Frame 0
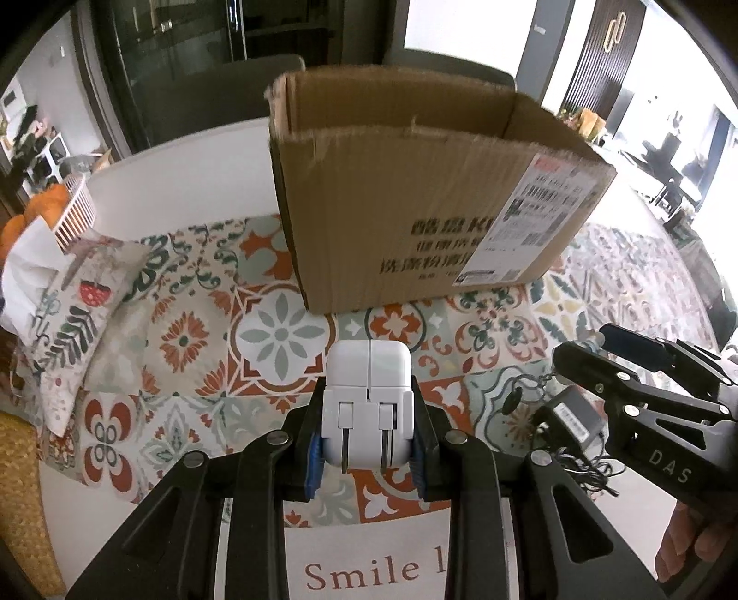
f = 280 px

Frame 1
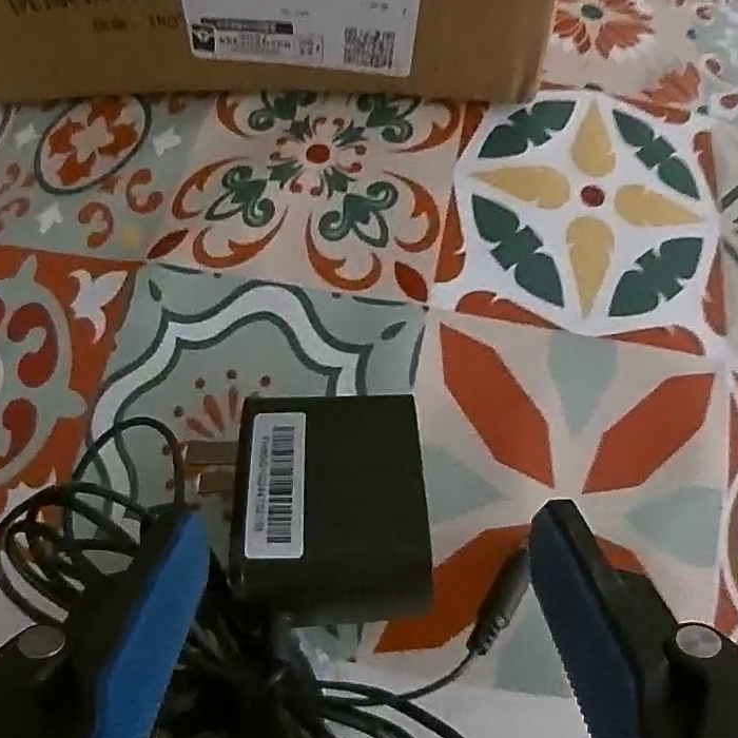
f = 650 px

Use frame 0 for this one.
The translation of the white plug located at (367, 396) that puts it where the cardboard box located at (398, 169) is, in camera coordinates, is 1cm right, 9cm up and 3cm forward.
